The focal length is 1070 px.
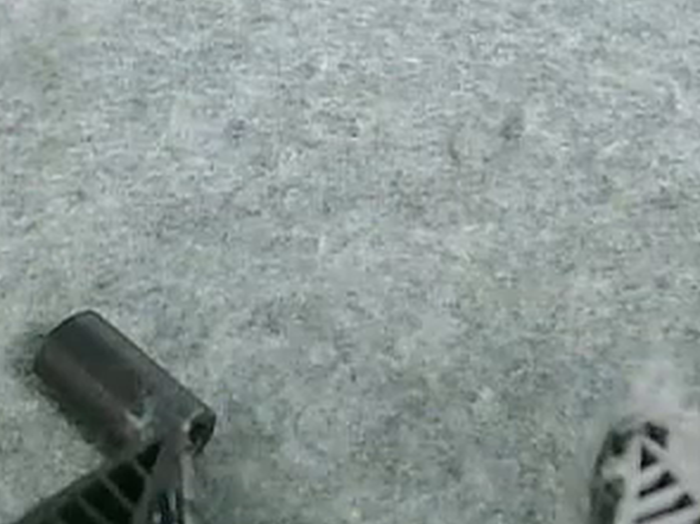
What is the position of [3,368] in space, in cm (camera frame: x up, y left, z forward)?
(-2.2, 7.1, 21.3)

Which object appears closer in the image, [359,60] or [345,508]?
[345,508]

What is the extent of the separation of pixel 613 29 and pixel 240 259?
131 millimetres

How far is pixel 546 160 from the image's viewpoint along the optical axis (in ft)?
0.872

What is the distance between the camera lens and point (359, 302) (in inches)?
9.15

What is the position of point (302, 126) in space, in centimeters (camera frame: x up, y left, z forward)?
(3.4, 1.2, 26.7)

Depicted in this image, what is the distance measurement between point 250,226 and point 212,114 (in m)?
0.039

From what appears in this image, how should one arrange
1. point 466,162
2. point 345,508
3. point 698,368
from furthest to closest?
point 466,162 → point 698,368 → point 345,508

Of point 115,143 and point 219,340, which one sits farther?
point 115,143

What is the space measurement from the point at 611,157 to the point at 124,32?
13.0cm

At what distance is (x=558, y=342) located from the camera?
23.0 cm

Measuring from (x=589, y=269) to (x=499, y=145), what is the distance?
42 millimetres

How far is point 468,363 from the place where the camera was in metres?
0.224

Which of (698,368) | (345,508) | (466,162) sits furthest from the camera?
(466,162)

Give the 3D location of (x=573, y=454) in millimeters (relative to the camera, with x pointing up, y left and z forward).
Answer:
(-37, -43, 212)

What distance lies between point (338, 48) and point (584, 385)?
116mm

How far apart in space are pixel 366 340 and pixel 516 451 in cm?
3.8

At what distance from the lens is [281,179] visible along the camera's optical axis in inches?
10.01

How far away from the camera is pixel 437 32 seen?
296mm

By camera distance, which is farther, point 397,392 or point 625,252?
point 625,252

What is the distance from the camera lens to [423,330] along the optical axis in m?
0.229

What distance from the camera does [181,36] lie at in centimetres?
28.6

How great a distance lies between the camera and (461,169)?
0.858ft
